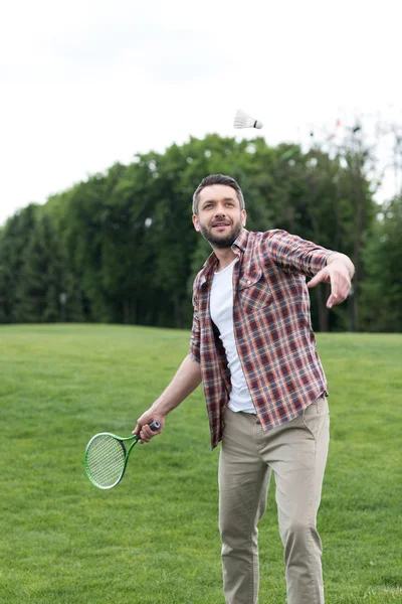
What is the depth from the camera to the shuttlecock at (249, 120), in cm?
523.2
